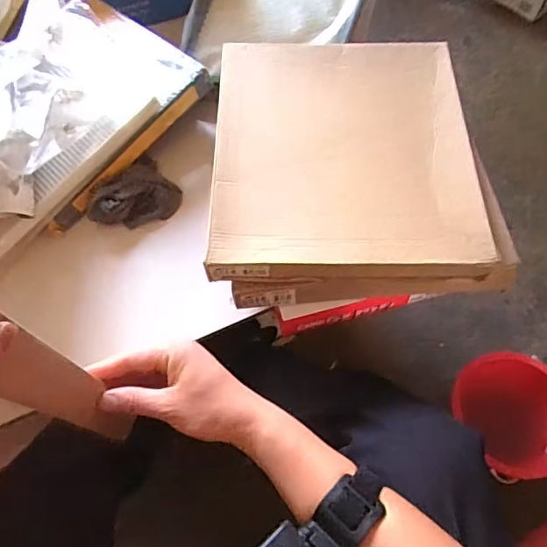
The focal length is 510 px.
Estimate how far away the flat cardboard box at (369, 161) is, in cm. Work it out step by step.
Edge pixels: (205, 255), (498, 253)
Real span ≈ 28.0 cm
Span in pixels = √((498 - 205)² + (255 - 253)²) = 293 px
Distance from the camera = focal length · real span / span in pixels = 510 · 28.0 / 293 = 48.7 cm
